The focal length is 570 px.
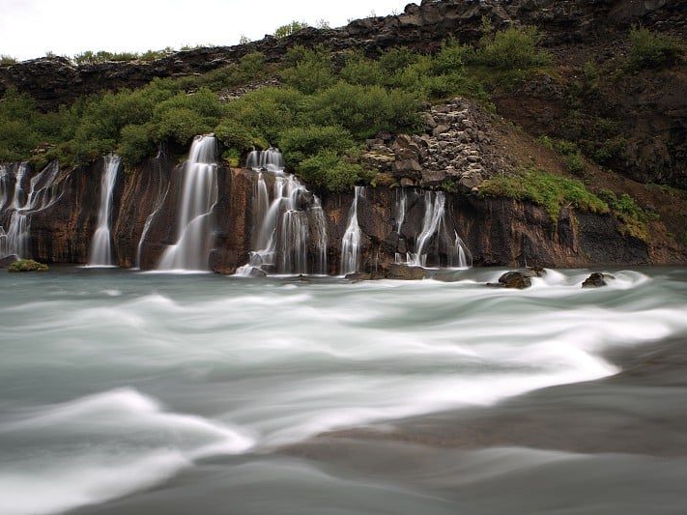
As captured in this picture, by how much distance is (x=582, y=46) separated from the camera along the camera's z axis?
85.0 ft

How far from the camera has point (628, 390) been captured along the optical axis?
5002mm

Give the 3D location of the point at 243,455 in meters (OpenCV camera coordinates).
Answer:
(-0.69, 1.36, 3.88)

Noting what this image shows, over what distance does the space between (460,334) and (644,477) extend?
16.6ft

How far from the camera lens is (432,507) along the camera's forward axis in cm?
296

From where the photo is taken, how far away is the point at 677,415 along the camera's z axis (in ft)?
13.9

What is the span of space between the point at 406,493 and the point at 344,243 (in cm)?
1317

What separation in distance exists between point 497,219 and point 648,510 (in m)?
14.2

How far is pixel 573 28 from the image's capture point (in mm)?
26731

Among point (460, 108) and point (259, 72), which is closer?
point (460, 108)

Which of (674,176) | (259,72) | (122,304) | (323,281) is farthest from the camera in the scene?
(259,72)

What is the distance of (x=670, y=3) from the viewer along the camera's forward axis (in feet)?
79.2

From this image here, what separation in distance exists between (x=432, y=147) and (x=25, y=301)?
12.2m

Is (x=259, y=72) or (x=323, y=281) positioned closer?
(x=323, y=281)

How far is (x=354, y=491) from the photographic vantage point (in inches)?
124

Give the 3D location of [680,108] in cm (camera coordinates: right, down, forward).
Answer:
(1206, -532, 2004)

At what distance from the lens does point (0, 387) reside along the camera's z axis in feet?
18.4

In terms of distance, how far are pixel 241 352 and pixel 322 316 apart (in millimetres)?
2492

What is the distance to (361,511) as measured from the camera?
291cm

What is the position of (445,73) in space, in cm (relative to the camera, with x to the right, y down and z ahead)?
(454, -814, 2501)

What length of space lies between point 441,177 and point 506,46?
10.9 m

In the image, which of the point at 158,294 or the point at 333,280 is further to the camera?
the point at 333,280

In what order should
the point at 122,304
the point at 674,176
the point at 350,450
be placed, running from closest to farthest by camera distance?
the point at 350,450 < the point at 122,304 < the point at 674,176
